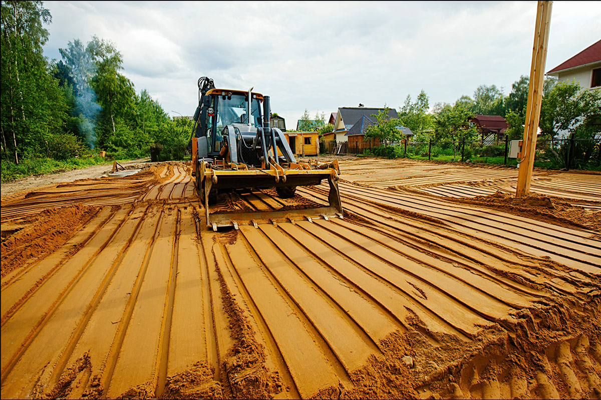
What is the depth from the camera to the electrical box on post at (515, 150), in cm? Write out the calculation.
Opposite edges: (515, 139), (515, 158)
Physical size across the view ≈ 34.6 cm
Size in the image = 158 − 139 = 19 px
Focal length ≈ 300 px
Distance = focal length × physical size / size in the image = 300 × 34.6 / 19 = 546.3 cm
